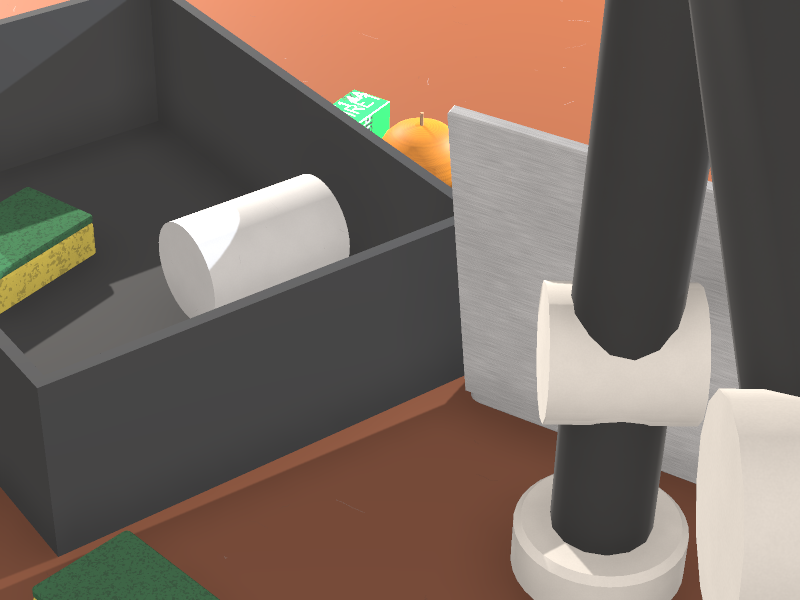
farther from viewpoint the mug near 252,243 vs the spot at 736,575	mug near 252,243
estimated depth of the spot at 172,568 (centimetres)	93.4
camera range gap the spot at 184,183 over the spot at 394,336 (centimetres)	23.9
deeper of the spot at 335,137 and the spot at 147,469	spot at 335,137
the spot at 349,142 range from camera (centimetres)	115.9
